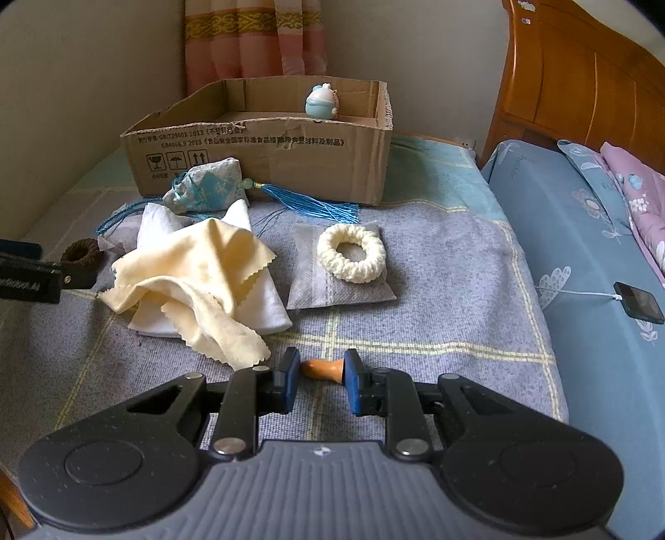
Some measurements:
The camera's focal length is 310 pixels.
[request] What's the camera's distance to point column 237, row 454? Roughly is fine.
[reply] Around 0.05 metres.
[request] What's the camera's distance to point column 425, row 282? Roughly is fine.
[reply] Around 0.21 metres.
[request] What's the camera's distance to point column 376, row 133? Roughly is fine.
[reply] Around 0.21 metres.
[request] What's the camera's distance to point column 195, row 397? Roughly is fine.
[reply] Around 0.08 metres.
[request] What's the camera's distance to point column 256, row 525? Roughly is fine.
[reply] Around 0.04 metres.
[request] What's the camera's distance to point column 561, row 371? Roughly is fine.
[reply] Around 0.45 metres.
